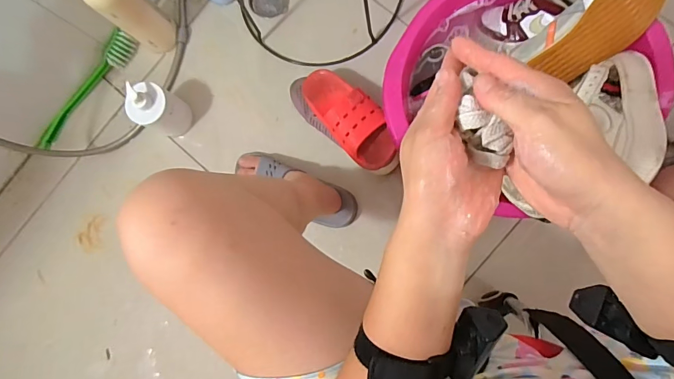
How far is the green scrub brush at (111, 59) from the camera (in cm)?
89.0
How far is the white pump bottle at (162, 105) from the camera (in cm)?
80.3
